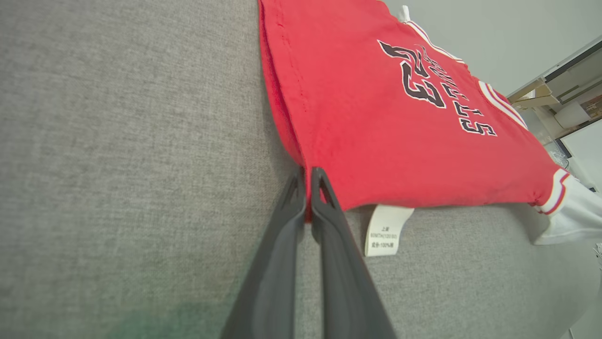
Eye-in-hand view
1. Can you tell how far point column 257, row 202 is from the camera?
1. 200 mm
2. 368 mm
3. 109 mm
3
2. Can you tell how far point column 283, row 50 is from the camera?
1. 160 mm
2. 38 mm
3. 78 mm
1
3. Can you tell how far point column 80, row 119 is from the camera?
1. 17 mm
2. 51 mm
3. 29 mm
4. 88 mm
4
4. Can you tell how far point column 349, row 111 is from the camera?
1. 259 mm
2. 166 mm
2
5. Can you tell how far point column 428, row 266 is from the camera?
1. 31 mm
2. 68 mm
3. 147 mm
3
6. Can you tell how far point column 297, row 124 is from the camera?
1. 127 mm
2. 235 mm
1
